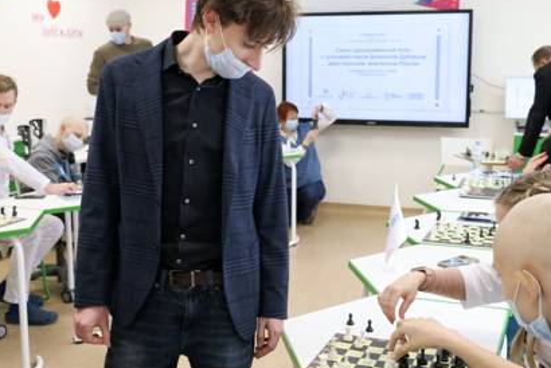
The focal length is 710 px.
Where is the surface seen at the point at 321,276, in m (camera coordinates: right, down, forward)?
(0.35, 0.69, 5.32)

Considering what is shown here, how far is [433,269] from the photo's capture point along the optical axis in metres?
2.02

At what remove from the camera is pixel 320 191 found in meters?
7.07

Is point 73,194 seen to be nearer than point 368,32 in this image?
Yes

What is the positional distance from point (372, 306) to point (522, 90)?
5144 millimetres

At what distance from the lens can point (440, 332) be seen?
5.43ft

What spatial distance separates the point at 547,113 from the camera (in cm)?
507

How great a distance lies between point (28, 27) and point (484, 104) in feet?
14.7

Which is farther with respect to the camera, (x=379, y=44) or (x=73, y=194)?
(x=379, y=44)

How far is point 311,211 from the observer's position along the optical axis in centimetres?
707

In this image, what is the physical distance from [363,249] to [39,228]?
9.23ft

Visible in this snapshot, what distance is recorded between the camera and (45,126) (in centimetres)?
673

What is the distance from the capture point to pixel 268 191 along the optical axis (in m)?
1.86

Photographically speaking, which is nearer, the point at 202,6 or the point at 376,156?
the point at 202,6

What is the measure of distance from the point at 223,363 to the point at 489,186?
314cm

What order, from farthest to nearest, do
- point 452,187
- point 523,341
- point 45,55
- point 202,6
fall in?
point 45,55, point 452,187, point 523,341, point 202,6

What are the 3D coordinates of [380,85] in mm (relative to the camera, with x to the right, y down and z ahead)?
(1084, -1016, 7241)

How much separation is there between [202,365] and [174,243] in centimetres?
33

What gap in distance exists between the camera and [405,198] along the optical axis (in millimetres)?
7459

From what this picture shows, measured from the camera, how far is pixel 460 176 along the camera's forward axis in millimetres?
4940

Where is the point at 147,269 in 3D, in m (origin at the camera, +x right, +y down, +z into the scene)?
(-0.31, 0.21, 1.71)

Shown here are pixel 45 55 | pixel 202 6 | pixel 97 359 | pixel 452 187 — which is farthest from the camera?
pixel 45 55

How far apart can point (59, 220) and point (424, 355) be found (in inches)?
135
